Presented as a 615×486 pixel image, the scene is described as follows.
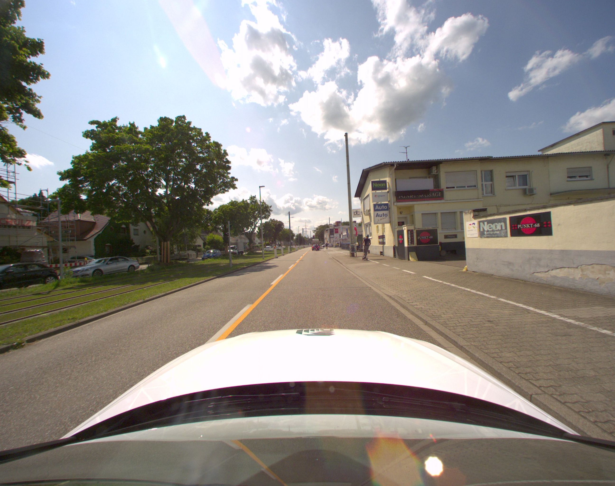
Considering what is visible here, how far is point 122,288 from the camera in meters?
10.2

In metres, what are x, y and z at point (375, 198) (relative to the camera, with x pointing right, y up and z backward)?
(5.05, 3.36, -18.18)

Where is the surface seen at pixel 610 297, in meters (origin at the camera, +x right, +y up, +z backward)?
(5.92, -1.10, -4.57)

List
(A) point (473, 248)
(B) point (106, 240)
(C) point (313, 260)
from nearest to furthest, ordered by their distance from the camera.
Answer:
(A) point (473, 248), (C) point (313, 260), (B) point (106, 240)

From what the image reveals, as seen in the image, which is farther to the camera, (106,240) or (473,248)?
(106,240)

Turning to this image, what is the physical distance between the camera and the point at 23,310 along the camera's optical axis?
6903 millimetres

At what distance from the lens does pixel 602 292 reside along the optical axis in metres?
4.83

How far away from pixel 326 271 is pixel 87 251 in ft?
113

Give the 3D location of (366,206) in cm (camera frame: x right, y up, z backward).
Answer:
(623, 391, -2599)

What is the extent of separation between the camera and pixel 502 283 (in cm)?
649

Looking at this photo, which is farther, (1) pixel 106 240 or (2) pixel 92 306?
(1) pixel 106 240

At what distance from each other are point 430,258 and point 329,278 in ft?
28.8

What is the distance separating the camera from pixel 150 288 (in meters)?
9.59

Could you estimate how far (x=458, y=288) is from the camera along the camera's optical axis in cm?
641

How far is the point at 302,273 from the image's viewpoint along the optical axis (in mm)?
11853

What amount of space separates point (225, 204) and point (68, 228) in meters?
18.8

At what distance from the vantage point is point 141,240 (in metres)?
38.6

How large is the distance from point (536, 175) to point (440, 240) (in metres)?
9.82

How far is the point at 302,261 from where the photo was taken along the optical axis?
2058 cm

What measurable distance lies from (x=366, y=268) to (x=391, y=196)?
746 centimetres

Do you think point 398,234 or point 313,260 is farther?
point 313,260

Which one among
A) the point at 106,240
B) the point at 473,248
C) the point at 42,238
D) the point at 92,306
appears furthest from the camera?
the point at 106,240

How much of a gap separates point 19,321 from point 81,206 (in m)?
19.6
